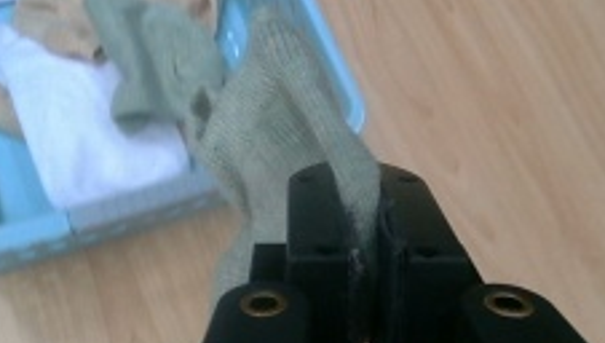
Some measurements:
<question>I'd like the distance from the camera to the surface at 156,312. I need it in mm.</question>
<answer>That's 308 mm.</answer>
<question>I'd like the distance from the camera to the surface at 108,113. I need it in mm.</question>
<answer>That's 321 mm.</answer>
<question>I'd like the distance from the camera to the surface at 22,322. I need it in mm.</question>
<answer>That's 292 mm.</answer>
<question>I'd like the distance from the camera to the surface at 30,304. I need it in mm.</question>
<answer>That's 296 mm.</answer>
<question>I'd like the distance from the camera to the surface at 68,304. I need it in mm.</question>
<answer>That's 300 mm.</answer>
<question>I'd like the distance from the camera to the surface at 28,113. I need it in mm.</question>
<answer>That's 310 mm.</answer>
